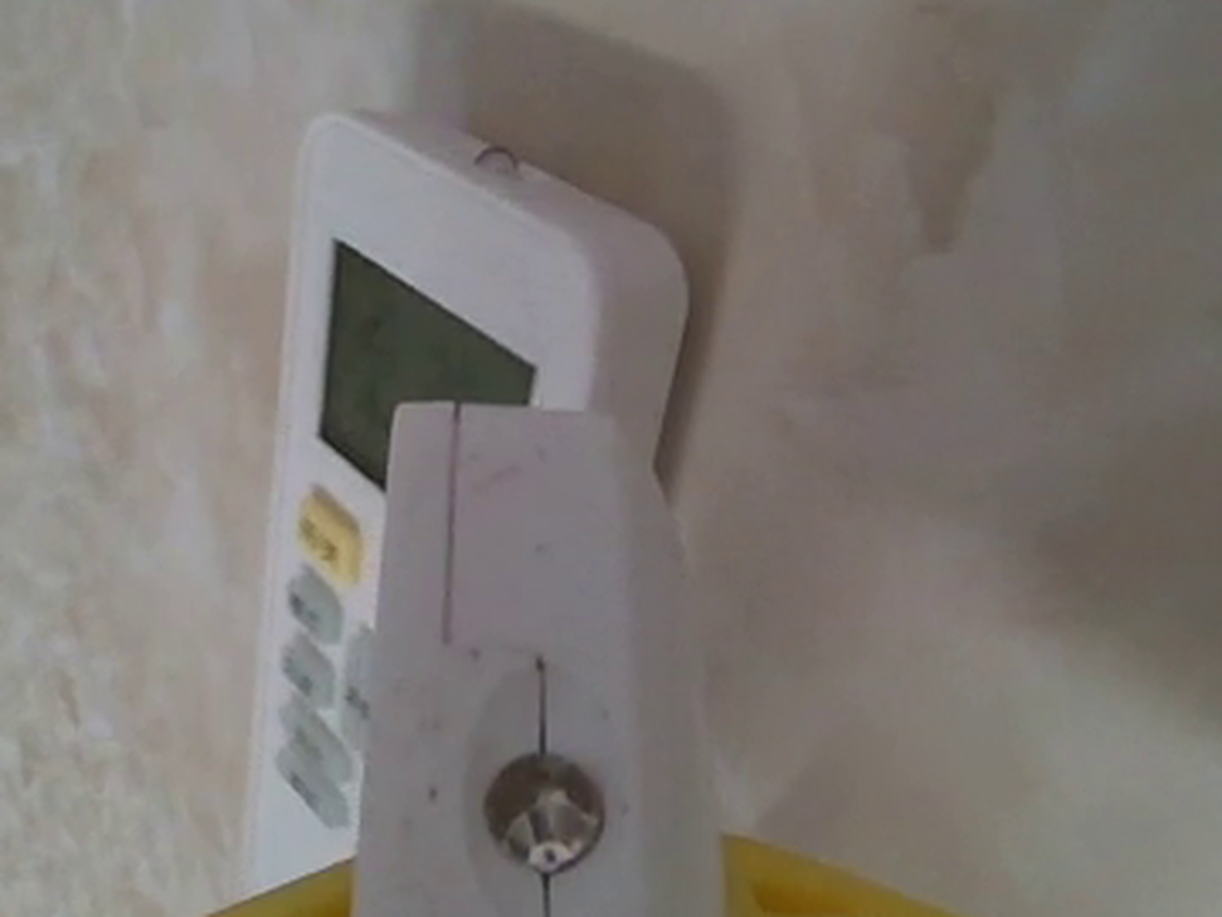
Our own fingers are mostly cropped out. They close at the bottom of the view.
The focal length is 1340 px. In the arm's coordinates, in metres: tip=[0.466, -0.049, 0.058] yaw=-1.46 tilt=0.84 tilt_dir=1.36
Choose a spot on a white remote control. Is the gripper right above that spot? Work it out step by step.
White remote control: at (459, 276)
Spot straight below the gripper: (919, 724)
Offset right in the picture: about -0.049 m
Offset up in the picture: about 0.039 m
Picture right, in the arm's axes = (cos(yaw), sin(yaw)) = (cos(-1.46), sin(-1.46)) = (0.111, -0.994)
Picture up, in the arm's axes = (-sin(yaw), cos(yaw)) = (0.994, 0.111)
Move = offset right * picture right + offset up * picture up = -0.049 * (0.111, -0.994) + 0.039 * (0.994, 0.111) = (0.033, 0.053) m
Target = tip + move = (0.466, -0.049) + (0.033, 0.053) = (0.499, 0.004) m
Length of the move = sqrt(0.033^2 + 0.053^2) = 0.062 m
Lined up (within 0.02 m)? 0.062 >= 0.02, so no
